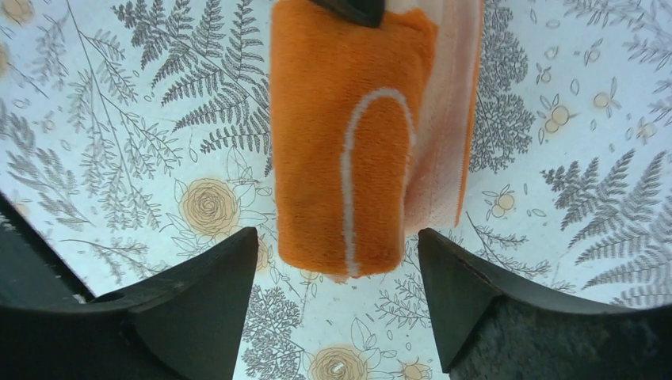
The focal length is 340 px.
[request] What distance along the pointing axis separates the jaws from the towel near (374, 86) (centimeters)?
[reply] 4.4
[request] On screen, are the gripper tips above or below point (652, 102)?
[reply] below
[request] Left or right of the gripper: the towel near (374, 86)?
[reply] right
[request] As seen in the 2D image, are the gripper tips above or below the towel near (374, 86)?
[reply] below
